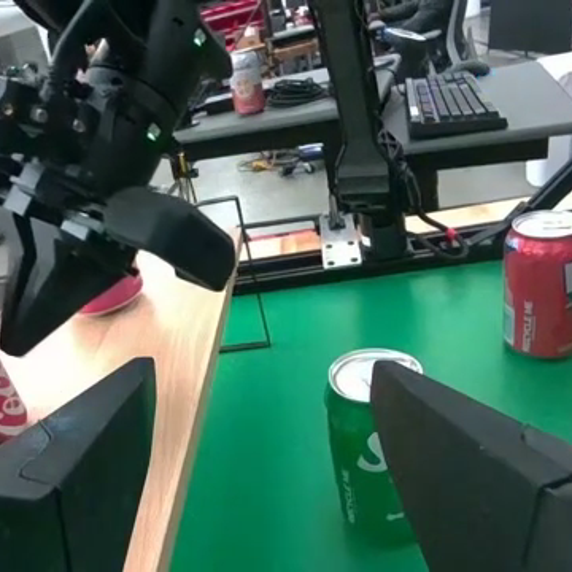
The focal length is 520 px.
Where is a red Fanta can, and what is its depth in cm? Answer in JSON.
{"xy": [550, 240], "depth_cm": 41.1}
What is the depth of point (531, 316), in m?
0.444
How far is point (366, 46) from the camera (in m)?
0.527
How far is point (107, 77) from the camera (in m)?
0.264
